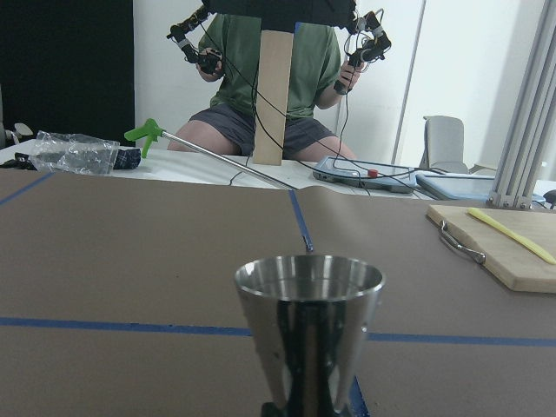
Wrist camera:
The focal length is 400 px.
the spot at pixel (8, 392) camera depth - 25.1 centimeters
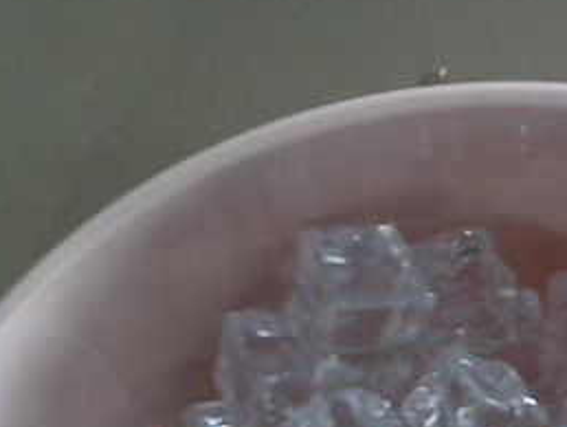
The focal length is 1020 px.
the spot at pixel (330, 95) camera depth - 24.7 centimeters
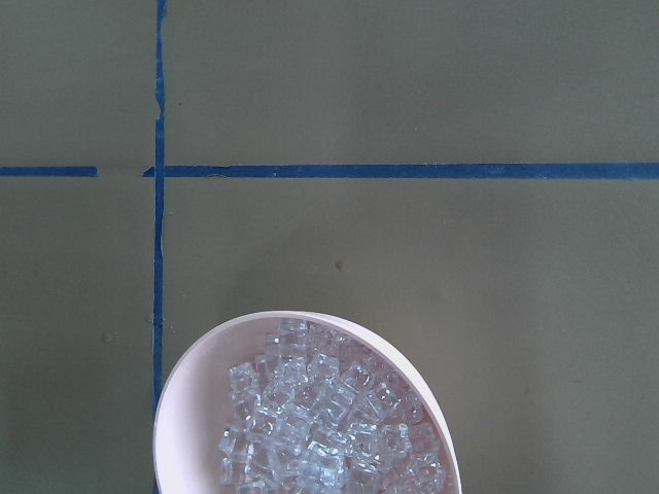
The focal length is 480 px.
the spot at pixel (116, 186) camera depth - 44.2 centimeters
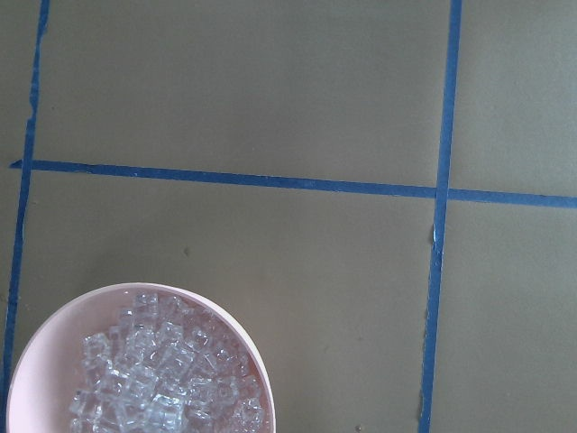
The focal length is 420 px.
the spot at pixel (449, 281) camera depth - 38.1 centimeters
